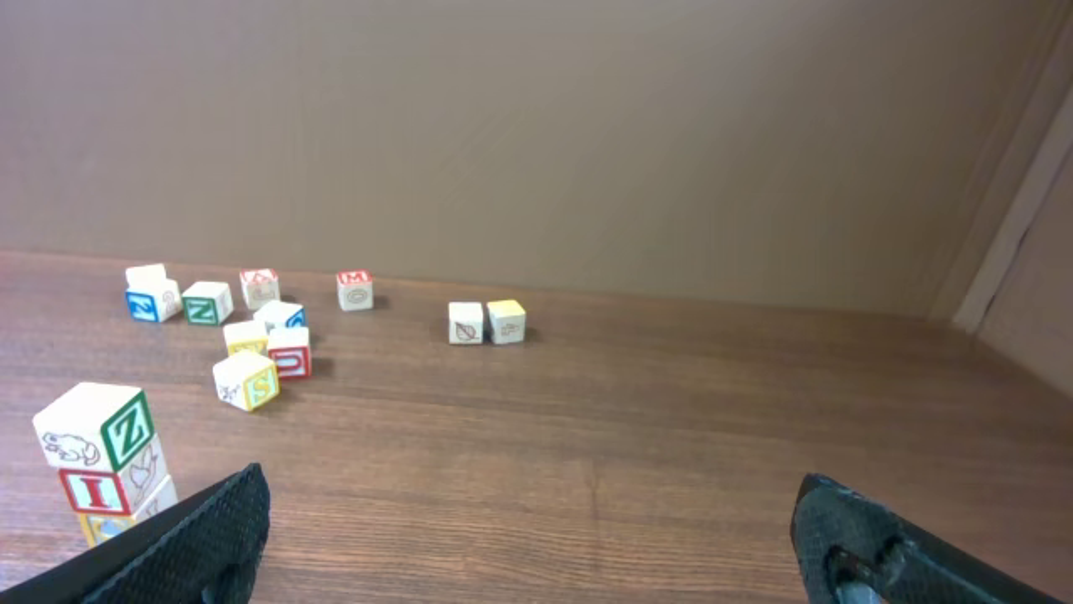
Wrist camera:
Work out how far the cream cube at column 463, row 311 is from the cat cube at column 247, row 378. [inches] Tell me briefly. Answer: Straight line: 7.4in.
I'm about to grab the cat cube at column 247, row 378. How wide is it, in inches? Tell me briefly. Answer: 1.6in or so.
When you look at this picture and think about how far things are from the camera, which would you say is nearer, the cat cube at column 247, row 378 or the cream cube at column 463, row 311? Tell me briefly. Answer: The cat cube, it seems.
